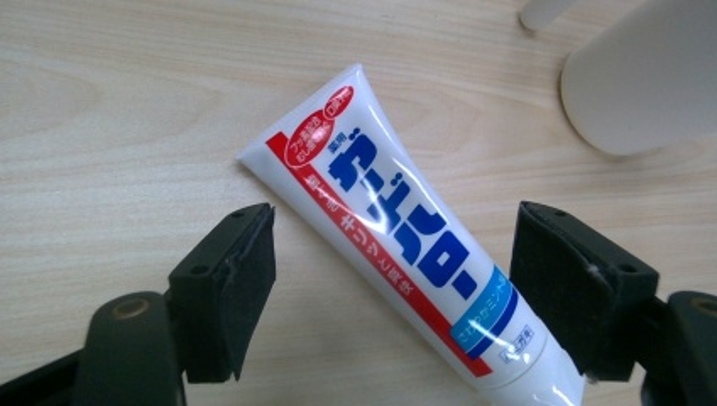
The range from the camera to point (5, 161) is thirteen centimetres.
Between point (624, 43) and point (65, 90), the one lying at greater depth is point (624, 43).
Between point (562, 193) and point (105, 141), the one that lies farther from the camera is point (562, 193).
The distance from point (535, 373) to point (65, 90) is twenty centimetres.
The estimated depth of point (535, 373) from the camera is thirteen centimetres.
